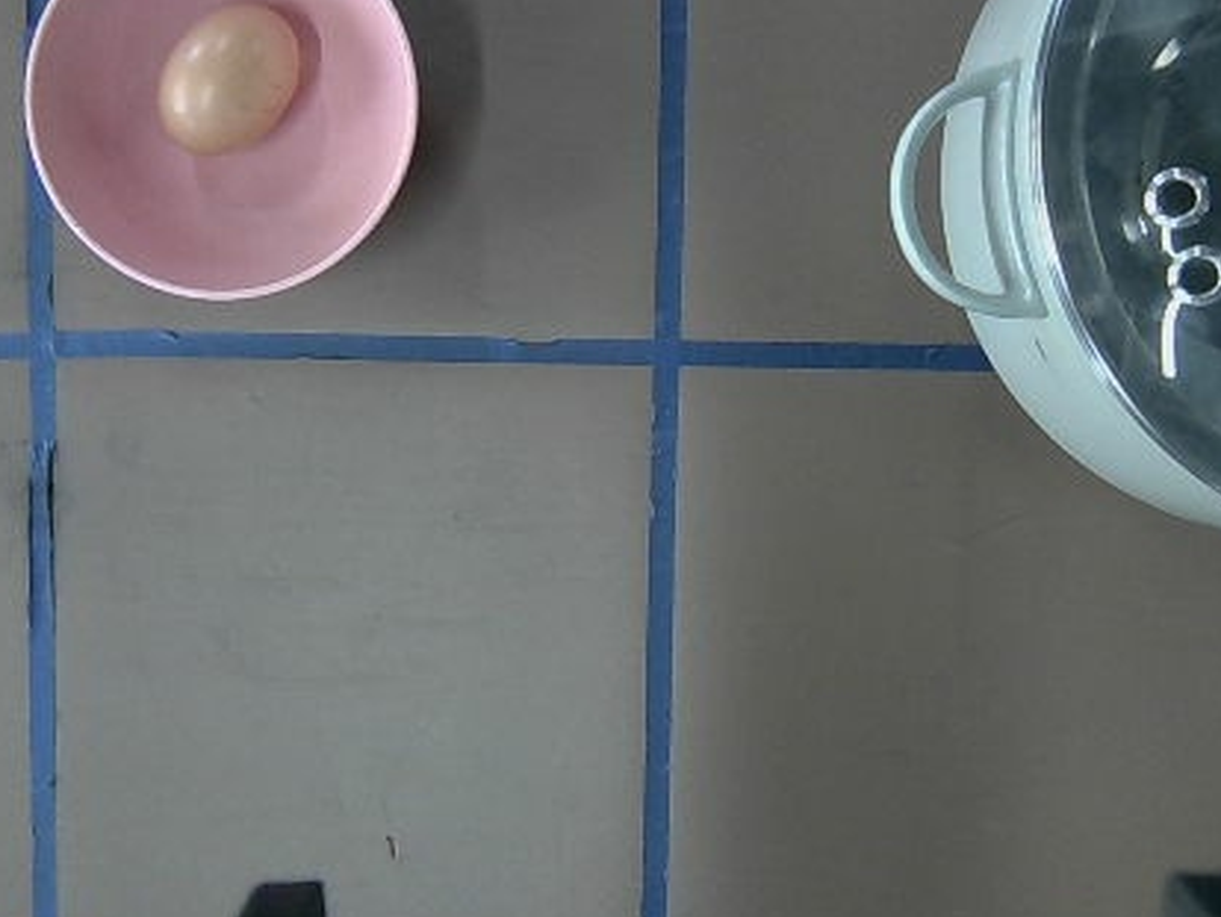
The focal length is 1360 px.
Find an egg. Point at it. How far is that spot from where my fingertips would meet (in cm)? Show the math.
Where the fingertips would meet: pixel (735, 910), depth ~ 16.0 cm
Egg: pixel (231, 75), depth ~ 49.5 cm
Ahead = object depth - fingertip depth = 49.5 - 16.0 = 33.5 cm
Right of the fingertips ~ -15.8 cm
Down from the fingertips ~ -18.1 cm
Straight-line distance = sqrt(ahead**2 + right**2 + down**2) = sqrt(33.5**2 + (-15.8)**2 + (-18.1)**2) = 41.2 cm
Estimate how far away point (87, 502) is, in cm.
52.4
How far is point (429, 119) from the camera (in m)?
0.512
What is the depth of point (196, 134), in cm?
49.4
